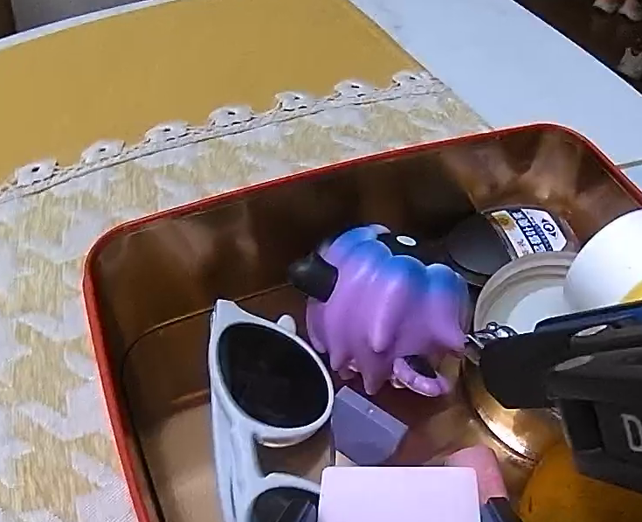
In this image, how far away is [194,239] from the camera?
0.21 metres

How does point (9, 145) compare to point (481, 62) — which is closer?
point (9, 145)

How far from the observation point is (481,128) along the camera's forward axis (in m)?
0.33

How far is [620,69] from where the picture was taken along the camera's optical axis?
1.85 meters

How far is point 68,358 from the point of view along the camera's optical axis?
0.778 feet

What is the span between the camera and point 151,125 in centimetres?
33.6

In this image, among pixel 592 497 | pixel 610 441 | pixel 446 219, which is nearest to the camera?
pixel 610 441

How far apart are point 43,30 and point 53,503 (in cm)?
36.1

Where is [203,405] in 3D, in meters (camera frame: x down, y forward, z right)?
(0.049, 0.220, -0.041)

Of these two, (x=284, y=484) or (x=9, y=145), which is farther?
(x=9, y=145)

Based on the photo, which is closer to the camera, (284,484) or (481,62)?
(284,484)

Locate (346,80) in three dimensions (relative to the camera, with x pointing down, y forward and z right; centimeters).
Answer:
(-10.3, 36.4, 1.3)

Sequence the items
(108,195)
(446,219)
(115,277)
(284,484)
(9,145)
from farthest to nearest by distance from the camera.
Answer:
1. (9,145)
2. (108,195)
3. (446,219)
4. (115,277)
5. (284,484)

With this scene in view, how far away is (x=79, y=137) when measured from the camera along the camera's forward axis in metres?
0.33

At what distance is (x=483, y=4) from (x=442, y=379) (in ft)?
1.19

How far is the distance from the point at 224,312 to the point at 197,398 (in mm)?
32

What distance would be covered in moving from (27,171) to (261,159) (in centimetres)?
12.2

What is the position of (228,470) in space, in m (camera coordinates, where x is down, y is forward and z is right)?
(0.059, 0.181, -0.028)

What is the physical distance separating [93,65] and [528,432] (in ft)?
1.10

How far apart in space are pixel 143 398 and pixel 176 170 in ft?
0.42

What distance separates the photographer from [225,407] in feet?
0.61

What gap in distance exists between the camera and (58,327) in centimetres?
24.7

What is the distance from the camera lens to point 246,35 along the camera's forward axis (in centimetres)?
40.2
